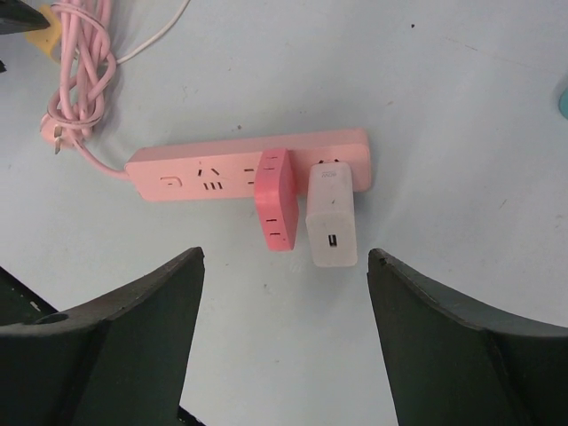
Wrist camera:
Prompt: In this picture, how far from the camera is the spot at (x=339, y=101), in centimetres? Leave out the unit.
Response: 29.9

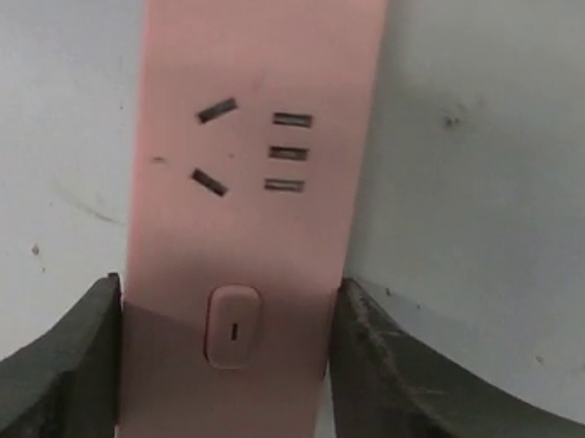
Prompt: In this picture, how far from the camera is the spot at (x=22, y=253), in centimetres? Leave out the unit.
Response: 21.7

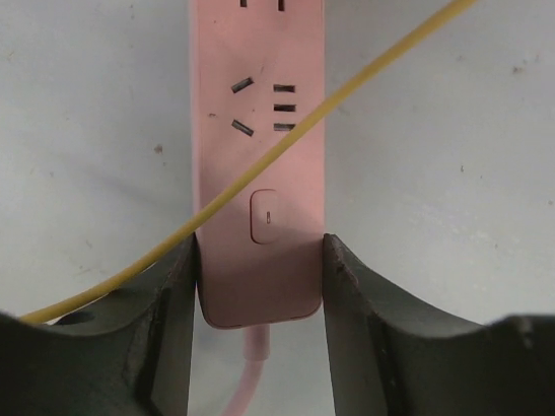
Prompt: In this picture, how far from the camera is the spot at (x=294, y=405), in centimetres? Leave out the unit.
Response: 17.7

